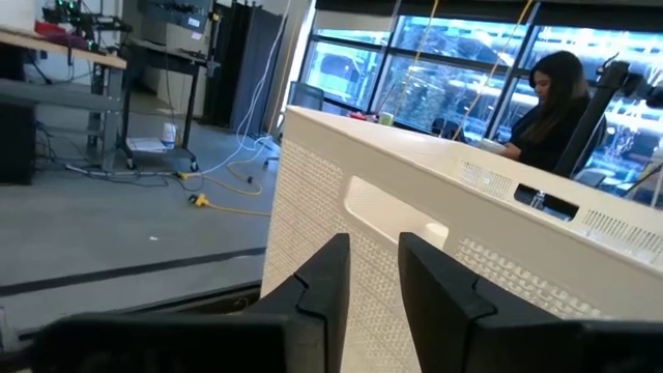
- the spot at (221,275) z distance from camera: 6 feet
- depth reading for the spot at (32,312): 4 feet
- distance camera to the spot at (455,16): 12 feet
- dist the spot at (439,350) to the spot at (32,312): 6 feet
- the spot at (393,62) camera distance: 14 feet
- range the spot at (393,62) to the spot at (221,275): 12 feet
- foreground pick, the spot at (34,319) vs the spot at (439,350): the spot at (439,350)
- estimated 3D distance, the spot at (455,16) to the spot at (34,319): 14 feet
